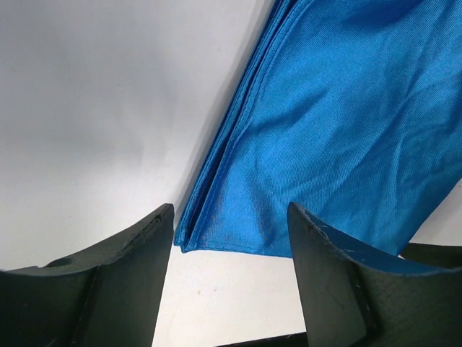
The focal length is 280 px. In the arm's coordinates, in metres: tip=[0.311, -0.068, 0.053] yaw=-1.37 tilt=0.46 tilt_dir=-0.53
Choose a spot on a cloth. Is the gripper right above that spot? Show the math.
Cloth: at (342, 123)
Going straight down, the gripper lands at: (208, 169)
Offset right in the picture ≈ 0.099 m
Offset up in the picture ≈ 0.018 m
Picture right, in the arm's axes = (cos(yaw), sin(yaw)) = (cos(-1.37), sin(-1.37)) = (0.199, -0.980)
Picture up, in the arm's axes = (-sin(yaw), cos(yaw)) = (0.980, 0.199)
Move = offset right * picture right + offset up * picture up = 0.099 * (0.199, -0.980) + 0.018 * (0.980, 0.199) = (0.037, -0.093) m
New position = tip + move = (0.311, -0.068) + (0.037, -0.093) = (0.348, -0.161) m
Length of the move = sqrt(0.037^2 + (-0.093)^2) = 0.100 m
Lined up (within 0.02 m)? 0.100 >= 0.02, so no
